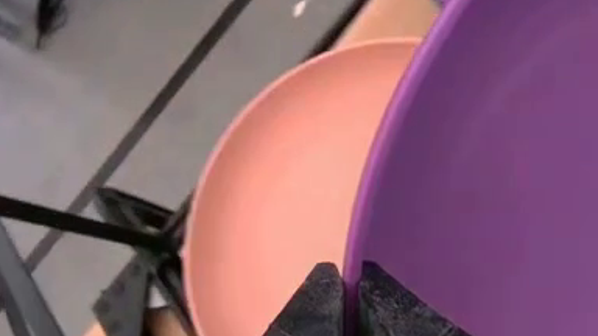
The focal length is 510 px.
Q1. Would pixel column 511, row 238 be more than 9cm from the camera in this shot? Reply YES or NO.
A1. YES

Q2. How much distance separates the camera from pixel column 217, row 182?
A2. 29.8cm

Q3. What depth would a depth sensor at the camera report for the pink plate located at column 276, row 210?
A3. 30.2cm

Q4. Is the camera closer to pixel column 386, row 56 than to pixel column 25, row 56? Reply YES or NO.
A4. YES

Q5. Depth estimate for pixel column 271, row 305, please.
A5. 27.9cm

